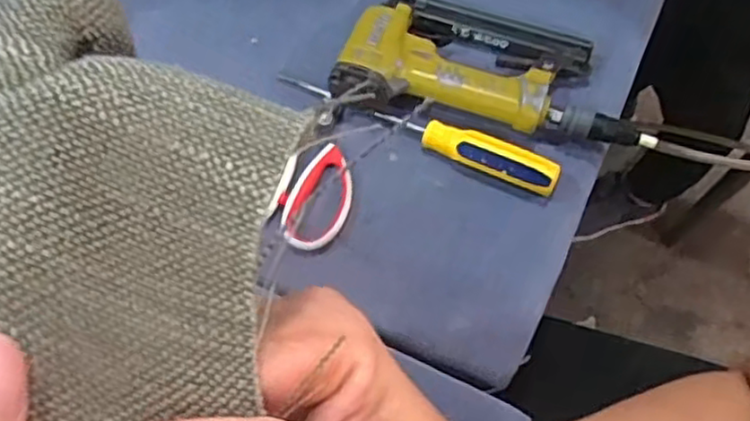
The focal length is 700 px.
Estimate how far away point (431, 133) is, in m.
0.568
